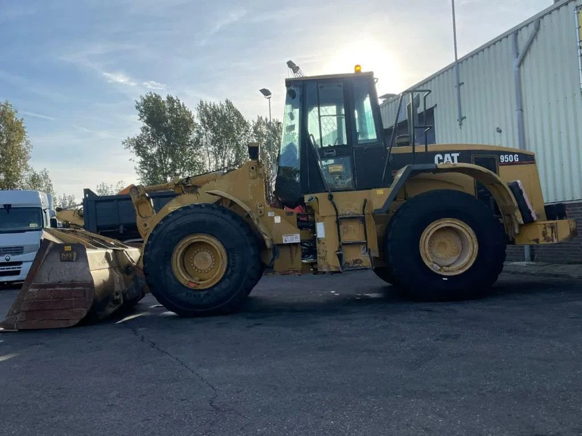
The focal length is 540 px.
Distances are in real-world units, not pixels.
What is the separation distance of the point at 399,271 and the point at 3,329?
16.7 ft

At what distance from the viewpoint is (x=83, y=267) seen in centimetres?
680

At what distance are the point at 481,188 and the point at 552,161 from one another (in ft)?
15.4

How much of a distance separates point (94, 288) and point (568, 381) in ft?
17.4

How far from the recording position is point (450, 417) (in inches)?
127

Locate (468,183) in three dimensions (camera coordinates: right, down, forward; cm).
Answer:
(268, -53, 820)

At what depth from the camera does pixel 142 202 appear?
8.02m

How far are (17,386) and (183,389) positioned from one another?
55.0 inches

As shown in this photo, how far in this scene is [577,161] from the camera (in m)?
11.3

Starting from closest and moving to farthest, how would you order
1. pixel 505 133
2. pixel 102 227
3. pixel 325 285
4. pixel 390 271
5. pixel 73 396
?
pixel 73 396 → pixel 390 271 → pixel 325 285 → pixel 505 133 → pixel 102 227

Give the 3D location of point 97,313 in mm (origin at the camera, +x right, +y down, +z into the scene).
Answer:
(-2540, 1249, 7129)

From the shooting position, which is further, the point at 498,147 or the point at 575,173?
the point at 575,173

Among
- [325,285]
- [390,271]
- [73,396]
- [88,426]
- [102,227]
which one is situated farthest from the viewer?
[102,227]

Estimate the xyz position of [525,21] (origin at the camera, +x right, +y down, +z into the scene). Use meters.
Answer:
(5.30, -4.44, 12.29)

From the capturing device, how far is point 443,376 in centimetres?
399

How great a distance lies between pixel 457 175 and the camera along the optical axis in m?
8.13

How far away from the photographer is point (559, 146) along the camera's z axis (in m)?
11.8

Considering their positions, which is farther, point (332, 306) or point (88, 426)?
point (332, 306)

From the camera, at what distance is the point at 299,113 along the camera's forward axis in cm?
771

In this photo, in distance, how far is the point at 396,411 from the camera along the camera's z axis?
11.0ft

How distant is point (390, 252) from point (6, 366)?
4.68 m

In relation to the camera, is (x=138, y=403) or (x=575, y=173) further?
(x=575, y=173)

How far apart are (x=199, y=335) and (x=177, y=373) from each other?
1518 millimetres
